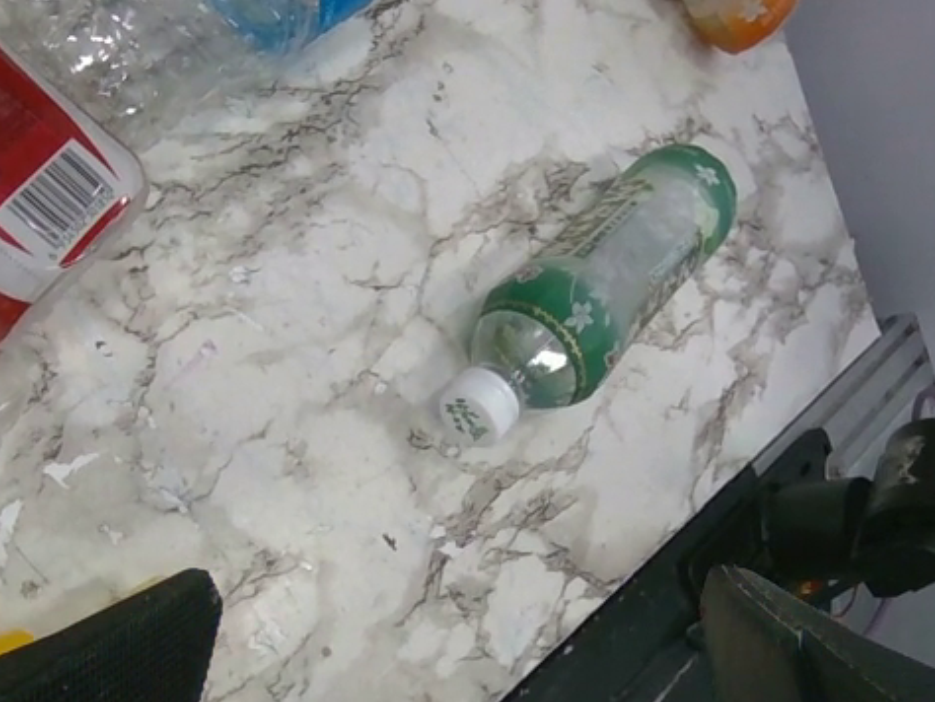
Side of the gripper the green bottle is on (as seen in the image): right
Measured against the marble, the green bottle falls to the right in the image.
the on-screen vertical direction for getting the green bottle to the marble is down
